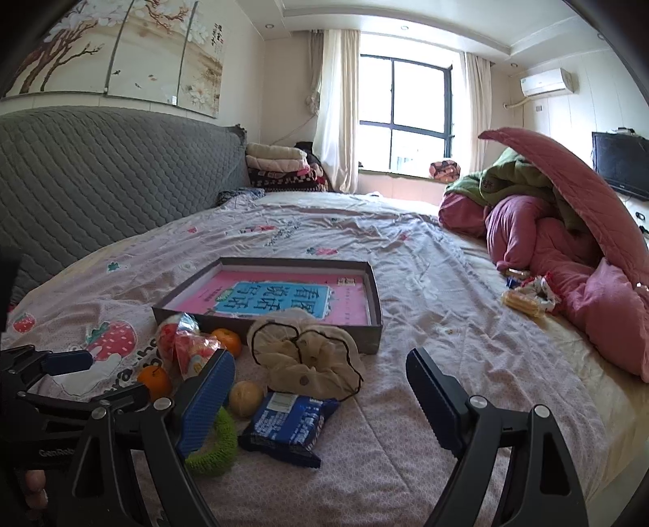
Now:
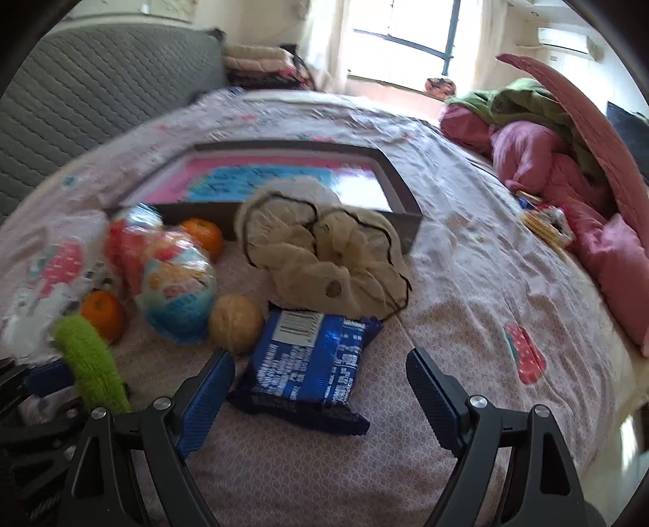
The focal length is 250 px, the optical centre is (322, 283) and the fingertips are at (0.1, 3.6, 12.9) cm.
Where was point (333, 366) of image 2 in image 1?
[298, 423]
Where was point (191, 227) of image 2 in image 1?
[219, 334]
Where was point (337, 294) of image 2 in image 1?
[306, 383]
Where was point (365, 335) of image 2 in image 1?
[323, 408]
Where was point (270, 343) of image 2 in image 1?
[264, 410]
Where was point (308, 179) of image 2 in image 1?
[295, 308]
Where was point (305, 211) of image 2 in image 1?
[291, 331]
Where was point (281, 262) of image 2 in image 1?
[274, 363]
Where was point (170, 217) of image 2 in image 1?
[205, 325]
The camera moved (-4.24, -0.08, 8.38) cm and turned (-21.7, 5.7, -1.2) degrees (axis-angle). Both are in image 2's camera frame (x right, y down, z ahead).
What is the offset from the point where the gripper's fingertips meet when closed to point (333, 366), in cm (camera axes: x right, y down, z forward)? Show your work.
In image 1: (298, 423)
Lens distortion: too large to triangulate
Depth ≈ 10.9 cm
Right of the camera ≈ 0.5 cm
Down from the camera ≈ 3.8 cm
From the fingertips = (right, down, depth) - fingertips = (0.5, 3.8, 10.9) - (0.1, 3.6, 12.9) = (0.4, 0.2, -2.0) cm
Between the fingers? yes
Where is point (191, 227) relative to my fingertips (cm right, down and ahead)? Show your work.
In image 1: (219, 334)
Lens distortion: too large to triangulate
Depth ≈ 16.3 cm
Right of the camera ≈ -9.6 cm
Down from the camera ≈ -4.2 cm
From the fingertips = (right, down, depth) - fingertips = (-9.6, -4.2, 16.3) - (0.1, 3.6, 12.9) = (-9.7, -7.8, 3.4) cm
Between the fingers? no
